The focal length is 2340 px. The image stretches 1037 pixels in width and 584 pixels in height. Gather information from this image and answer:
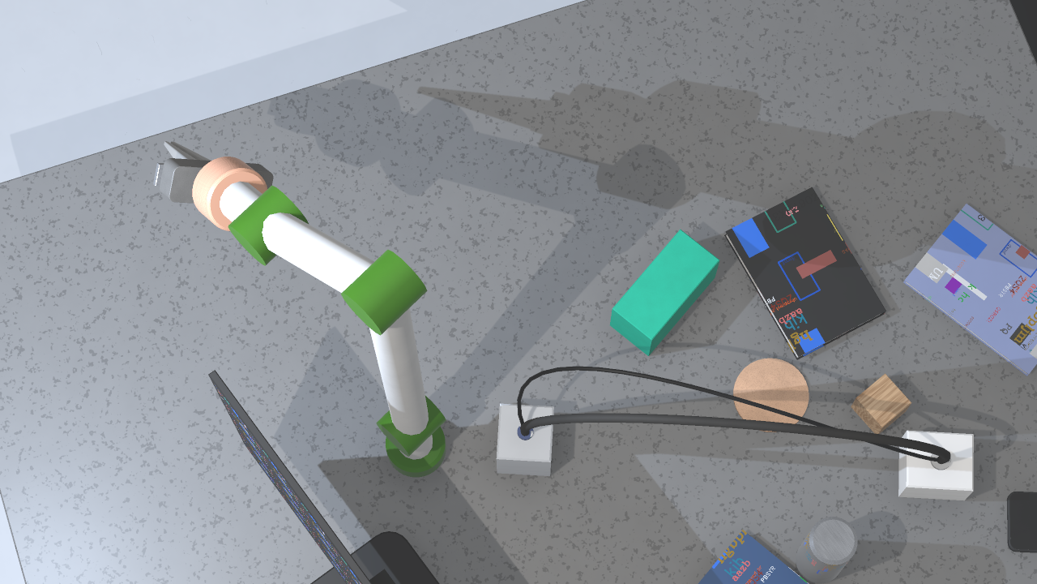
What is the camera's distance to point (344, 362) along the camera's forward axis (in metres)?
2.732

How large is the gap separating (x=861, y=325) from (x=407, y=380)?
26.21 inches

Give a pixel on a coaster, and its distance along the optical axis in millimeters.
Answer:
[771,391], 2718 millimeters

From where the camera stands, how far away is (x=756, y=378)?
2722 millimetres

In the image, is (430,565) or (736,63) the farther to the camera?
(736,63)

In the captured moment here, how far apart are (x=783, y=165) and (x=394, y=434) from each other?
0.605 m

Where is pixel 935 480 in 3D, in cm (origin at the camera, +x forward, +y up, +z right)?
(263.1, -21.2, 46.9)

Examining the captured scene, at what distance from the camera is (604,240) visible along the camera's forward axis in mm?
2773

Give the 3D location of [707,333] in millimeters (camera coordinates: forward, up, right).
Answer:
(2741, -49, 222)

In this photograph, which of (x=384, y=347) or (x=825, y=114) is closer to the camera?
(x=384, y=347)

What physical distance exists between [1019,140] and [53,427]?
3.914 ft

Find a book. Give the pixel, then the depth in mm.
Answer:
(804, 272), 2746 mm

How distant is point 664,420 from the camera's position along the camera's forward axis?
238.3cm

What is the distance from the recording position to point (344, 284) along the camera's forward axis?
6.894 feet

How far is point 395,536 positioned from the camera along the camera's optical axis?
104.90 inches

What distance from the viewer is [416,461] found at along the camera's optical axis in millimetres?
2663

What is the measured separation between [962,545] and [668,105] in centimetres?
62.6

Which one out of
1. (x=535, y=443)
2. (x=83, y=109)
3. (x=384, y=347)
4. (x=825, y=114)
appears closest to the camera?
(x=384, y=347)

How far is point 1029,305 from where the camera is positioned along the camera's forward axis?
8.992 feet
